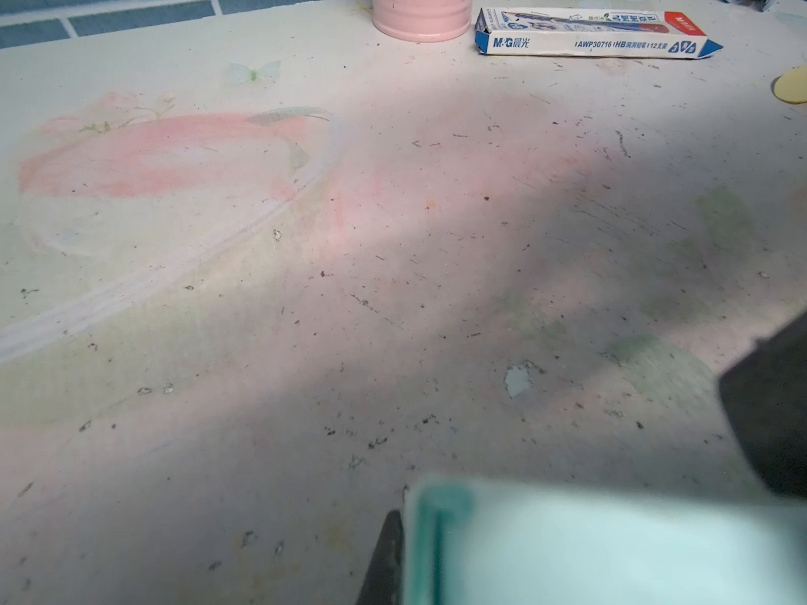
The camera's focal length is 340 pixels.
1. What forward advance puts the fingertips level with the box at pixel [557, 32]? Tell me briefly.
Estimated 29.1 centimeters.
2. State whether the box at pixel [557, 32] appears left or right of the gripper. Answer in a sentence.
The answer is right.
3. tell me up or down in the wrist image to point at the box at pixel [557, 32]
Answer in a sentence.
Move up in the image.
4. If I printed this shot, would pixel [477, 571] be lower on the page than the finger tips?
Yes.
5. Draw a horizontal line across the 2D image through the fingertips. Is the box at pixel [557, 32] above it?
Yes.
